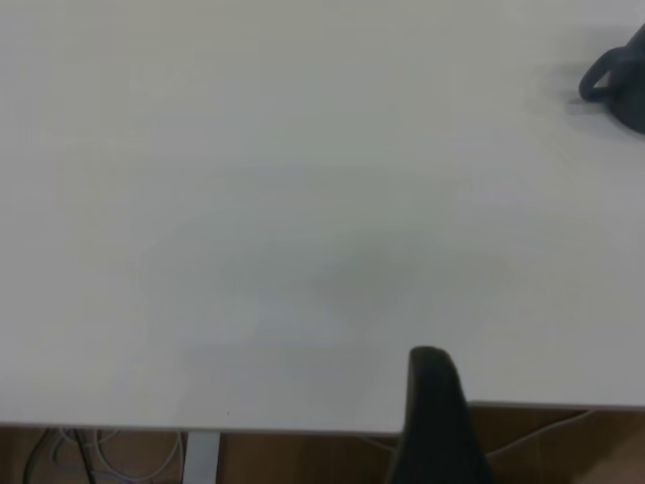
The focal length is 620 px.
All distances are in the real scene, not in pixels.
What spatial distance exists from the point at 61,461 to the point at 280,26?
1.135 metres

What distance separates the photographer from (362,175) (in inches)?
21.39

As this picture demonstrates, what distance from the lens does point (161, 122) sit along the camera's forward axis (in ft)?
1.846

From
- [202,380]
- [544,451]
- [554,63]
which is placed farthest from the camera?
[544,451]

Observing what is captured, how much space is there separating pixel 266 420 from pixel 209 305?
4.03 inches

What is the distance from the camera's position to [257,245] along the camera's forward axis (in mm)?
514

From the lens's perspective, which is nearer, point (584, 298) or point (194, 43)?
point (584, 298)

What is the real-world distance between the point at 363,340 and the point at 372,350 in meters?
0.011

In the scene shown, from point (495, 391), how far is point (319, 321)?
0.470 ft

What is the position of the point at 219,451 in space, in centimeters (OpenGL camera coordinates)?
(-22.9, -42.0, -129.2)

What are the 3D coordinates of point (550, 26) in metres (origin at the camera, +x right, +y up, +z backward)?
(0.218, 0.219, -0.613)

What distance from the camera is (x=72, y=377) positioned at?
0.469 metres

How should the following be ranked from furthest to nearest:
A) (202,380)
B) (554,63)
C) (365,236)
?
(554,63) → (365,236) → (202,380)

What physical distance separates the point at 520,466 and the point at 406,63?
37.91 inches

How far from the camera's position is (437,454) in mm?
89

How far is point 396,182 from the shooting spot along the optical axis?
54.2cm

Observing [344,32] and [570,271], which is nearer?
[570,271]

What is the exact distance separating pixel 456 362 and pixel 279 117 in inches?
10.57

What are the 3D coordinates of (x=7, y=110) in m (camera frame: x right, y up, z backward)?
(-0.292, 0.127, -0.567)

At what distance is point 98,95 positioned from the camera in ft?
1.883

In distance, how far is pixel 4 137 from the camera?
1.822ft

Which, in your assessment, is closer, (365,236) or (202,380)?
(202,380)

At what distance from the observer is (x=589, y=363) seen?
47.9 centimetres
